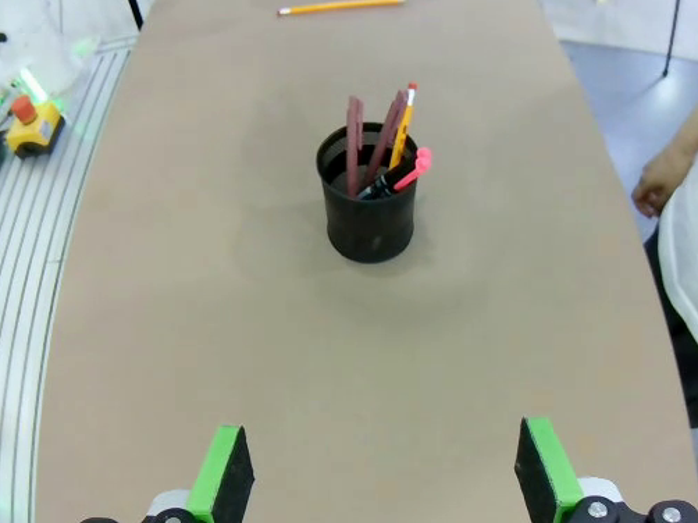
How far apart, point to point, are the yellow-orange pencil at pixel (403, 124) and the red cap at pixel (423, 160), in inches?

Around 1.6 inches.

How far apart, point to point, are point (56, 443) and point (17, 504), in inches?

Around 8.4 inches.

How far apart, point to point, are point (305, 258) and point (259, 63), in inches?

Around 11.7 inches.

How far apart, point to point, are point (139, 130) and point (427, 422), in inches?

Around 18.3 inches.

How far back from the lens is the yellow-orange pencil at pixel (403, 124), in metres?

About 0.395 metres.

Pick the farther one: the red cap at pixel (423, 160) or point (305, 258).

Point (305, 258) is more distant.

